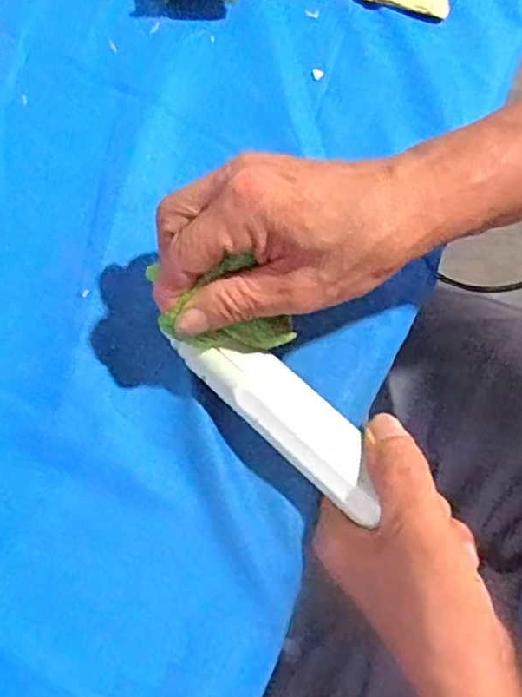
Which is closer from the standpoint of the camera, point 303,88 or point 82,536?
point 82,536

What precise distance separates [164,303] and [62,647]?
0.164m

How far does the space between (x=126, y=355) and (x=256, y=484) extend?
95 millimetres

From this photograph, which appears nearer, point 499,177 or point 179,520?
point 499,177

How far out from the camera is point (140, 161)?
1.250ft

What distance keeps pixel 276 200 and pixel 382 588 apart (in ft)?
0.564

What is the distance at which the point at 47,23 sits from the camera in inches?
16.39

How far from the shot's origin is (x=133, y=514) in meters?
0.319

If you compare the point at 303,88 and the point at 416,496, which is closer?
the point at 416,496

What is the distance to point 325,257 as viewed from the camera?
0.274 m

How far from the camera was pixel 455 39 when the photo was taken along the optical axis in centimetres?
42.3

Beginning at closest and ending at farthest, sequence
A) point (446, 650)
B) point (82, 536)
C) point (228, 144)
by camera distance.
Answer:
point (446, 650) → point (82, 536) → point (228, 144)

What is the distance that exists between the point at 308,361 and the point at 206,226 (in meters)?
0.112

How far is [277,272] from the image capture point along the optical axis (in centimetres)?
28.3

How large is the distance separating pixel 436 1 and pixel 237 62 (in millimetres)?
140

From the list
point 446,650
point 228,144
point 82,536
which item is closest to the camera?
point 446,650

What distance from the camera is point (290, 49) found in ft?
1.365

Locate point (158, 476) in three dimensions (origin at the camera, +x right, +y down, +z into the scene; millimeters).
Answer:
(-51, 63, 323)

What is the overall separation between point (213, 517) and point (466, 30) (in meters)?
0.348

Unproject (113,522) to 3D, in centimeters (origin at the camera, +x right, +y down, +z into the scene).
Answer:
(-7.2, 8.4, 31.7)

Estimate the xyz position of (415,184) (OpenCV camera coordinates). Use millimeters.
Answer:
(65, -70, 278)

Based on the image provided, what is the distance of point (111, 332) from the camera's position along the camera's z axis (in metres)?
0.344

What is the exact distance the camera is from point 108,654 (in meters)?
0.301
